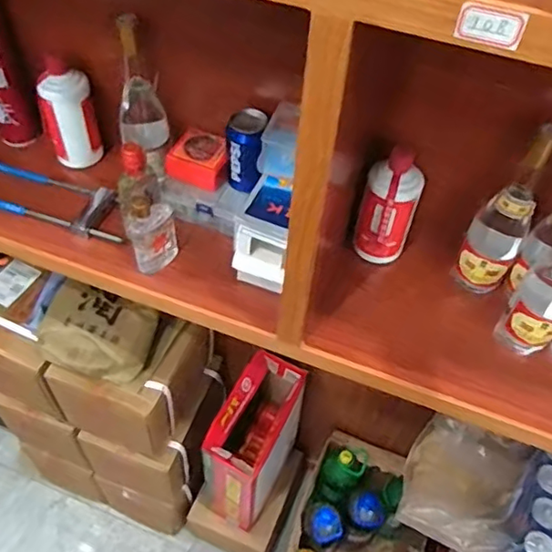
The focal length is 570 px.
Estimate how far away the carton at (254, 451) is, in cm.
135.4
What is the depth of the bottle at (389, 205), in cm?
81.1
